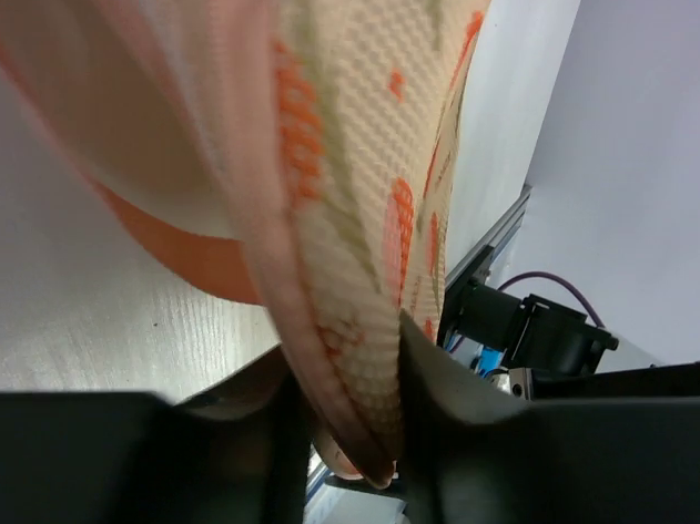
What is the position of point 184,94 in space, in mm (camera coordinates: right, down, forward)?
(-27, -27, 70)

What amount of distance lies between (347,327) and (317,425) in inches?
1.53

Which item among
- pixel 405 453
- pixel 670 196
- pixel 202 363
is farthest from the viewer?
pixel 670 196

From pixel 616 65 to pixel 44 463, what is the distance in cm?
69.4

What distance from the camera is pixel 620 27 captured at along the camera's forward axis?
53.4 cm

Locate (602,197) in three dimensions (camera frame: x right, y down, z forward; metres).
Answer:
(0.377, -0.096, 0.636)

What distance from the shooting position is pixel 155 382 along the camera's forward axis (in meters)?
0.146

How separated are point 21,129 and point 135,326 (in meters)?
0.063

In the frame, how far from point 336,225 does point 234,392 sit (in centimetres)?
3.6

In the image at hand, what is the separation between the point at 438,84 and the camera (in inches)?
4.27

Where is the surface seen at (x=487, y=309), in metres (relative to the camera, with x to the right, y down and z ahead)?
(0.145, 0.050, 0.454)

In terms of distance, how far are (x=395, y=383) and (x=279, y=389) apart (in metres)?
0.031

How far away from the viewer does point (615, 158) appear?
603mm

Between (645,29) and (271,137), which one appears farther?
(645,29)

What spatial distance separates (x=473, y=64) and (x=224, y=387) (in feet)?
0.899

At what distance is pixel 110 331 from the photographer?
123mm

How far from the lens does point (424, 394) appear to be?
80 millimetres

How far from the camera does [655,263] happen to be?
0.637 meters

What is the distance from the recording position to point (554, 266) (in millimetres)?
728

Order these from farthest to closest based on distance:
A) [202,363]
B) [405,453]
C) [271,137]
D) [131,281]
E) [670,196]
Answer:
[670,196] > [202,363] > [131,281] > [405,453] > [271,137]

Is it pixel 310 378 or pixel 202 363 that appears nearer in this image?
pixel 310 378

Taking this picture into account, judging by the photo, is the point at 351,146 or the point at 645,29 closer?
the point at 351,146

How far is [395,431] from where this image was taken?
0.104 meters
